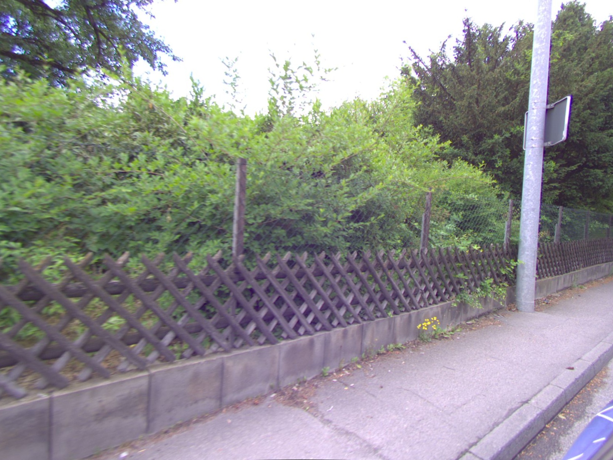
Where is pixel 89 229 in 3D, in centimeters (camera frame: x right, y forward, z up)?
(-179, 312, 0)

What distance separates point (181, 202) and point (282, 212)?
3.64ft

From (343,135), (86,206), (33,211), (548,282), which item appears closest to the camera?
(33,211)

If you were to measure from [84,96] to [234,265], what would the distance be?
1.74 m

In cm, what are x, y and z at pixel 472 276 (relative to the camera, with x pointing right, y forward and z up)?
(227, 524, -62)

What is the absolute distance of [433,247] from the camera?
535 centimetres

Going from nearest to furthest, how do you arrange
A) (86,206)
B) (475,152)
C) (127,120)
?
1. (86,206)
2. (127,120)
3. (475,152)

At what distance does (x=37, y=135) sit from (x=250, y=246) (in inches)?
77.3

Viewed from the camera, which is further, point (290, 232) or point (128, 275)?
point (290, 232)

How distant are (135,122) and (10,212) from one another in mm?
1778

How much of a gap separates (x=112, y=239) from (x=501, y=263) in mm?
5243

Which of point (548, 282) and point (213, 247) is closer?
point (213, 247)

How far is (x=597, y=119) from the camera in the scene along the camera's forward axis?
27.2 feet

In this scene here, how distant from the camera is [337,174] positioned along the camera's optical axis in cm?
409

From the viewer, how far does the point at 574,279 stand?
27.0 feet

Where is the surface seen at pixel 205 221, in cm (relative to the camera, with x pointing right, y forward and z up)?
(-86, 321, 7)

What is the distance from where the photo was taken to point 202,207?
10.7 ft

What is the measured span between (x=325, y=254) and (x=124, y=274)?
1.86 meters

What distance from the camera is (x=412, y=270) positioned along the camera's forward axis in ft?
13.8

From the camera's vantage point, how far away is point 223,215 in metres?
3.37

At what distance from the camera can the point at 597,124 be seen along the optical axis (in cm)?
907

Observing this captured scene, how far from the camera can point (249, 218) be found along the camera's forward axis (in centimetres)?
334

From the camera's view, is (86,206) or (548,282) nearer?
(86,206)
